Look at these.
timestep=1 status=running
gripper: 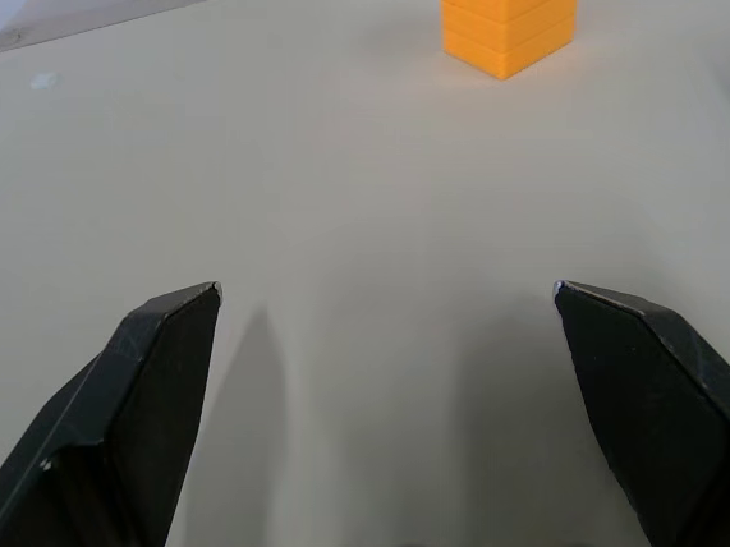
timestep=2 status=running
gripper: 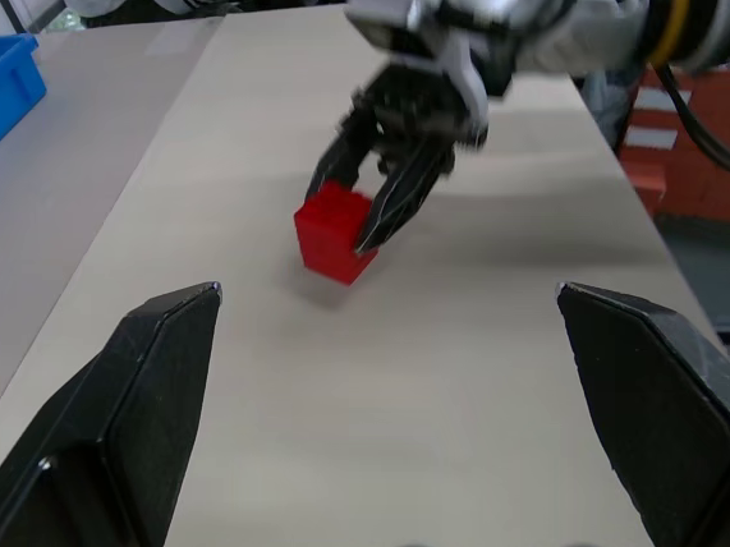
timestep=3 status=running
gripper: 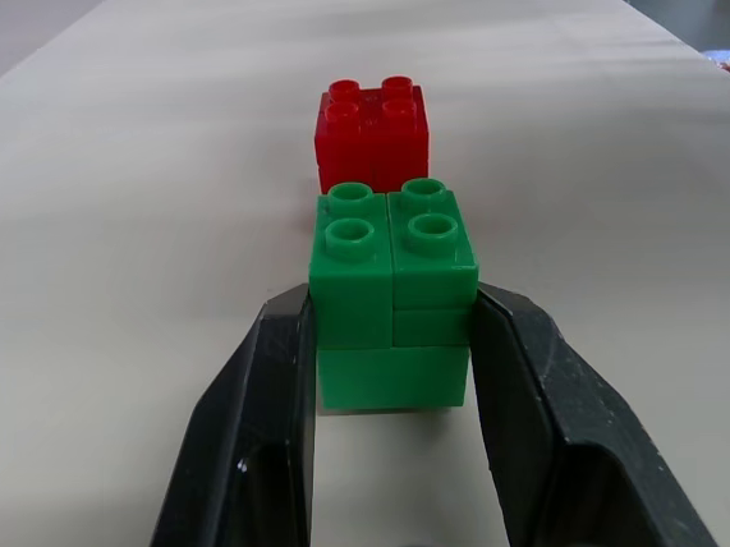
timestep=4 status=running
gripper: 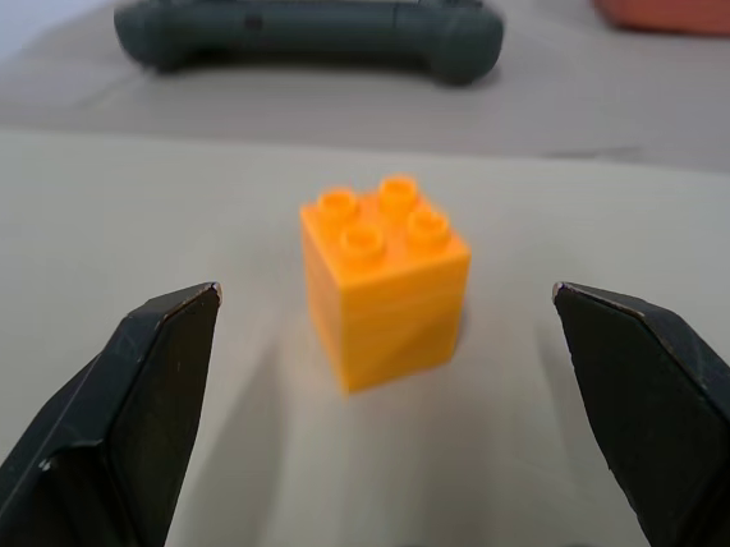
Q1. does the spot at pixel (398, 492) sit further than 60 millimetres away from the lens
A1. Yes

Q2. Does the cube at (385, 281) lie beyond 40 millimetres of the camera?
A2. Yes

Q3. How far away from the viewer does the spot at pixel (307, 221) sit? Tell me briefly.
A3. 123 millimetres, roughly.

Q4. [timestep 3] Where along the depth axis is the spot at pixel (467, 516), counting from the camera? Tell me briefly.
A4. Estimated at 83 millimetres.

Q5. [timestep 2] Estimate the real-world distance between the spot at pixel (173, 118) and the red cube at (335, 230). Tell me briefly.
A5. 298 millimetres or so.

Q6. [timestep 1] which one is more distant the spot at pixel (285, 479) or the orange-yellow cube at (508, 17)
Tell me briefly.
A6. Looks like the orange-yellow cube at (508, 17).

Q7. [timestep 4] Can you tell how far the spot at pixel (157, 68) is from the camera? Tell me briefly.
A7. About 296 millimetres.

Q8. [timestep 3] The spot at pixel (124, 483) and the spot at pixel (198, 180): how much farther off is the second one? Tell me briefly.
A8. 87 millimetres behind.

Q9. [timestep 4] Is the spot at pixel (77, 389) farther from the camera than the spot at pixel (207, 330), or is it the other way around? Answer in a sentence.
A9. The spot at pixel (207, 330) is further away.

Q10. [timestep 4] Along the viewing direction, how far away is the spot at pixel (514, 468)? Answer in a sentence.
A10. The camera is 109 millimetres from the spot at pixel (514, 468).

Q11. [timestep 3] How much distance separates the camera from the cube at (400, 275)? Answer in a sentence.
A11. I'd say 90 millimetres.

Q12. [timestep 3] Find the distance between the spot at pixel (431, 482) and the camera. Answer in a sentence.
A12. It's 89 millimetres away.

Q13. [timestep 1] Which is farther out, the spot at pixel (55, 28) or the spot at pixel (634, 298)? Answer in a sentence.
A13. The spot at pixel (55, 28) is more distant.

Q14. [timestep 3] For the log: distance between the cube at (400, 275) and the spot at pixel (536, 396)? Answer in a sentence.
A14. It's about 32 millimetres.

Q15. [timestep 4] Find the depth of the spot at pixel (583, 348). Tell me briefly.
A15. 93 millimetres.

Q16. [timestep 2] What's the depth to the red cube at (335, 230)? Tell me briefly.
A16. Roughly 266 millimetres from the viewpoint.

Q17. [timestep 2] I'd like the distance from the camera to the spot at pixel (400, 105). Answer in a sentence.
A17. It's roughly 267 millimetres from the lens.

